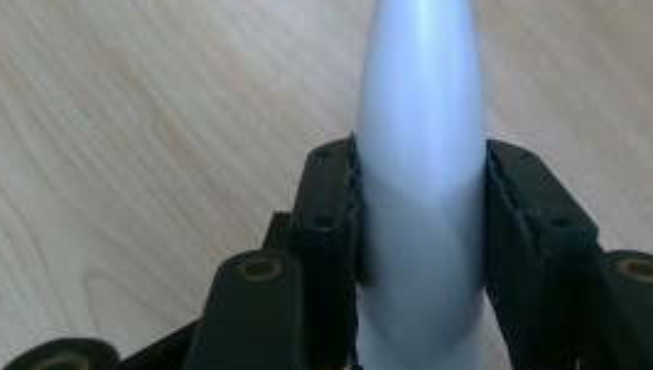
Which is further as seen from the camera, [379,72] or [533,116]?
[533,116]

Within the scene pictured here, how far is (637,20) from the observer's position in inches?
5.88

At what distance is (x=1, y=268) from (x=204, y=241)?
60 millimetres

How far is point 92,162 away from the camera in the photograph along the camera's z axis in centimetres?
16.2

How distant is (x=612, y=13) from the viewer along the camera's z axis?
0.492 feet

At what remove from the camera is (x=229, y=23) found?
0.160 meters

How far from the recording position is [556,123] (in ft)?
0.494

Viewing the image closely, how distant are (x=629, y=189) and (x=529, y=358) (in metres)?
0.095

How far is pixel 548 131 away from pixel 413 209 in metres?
0.081

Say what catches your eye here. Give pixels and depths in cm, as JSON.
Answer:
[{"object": "toothbrush handle", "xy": [421, 150], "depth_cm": 8.9}]

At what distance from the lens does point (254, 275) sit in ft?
0.244

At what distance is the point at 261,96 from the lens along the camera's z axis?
158 mm

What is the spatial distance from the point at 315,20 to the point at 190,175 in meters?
0.059

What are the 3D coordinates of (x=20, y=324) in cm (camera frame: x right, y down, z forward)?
(-8.7, 4.0, 16.3)

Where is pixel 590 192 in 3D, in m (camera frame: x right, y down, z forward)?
(0.077, 0.002, 0.149)

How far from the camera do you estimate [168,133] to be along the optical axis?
0.160 m

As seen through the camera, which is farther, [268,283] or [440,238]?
[440,238]
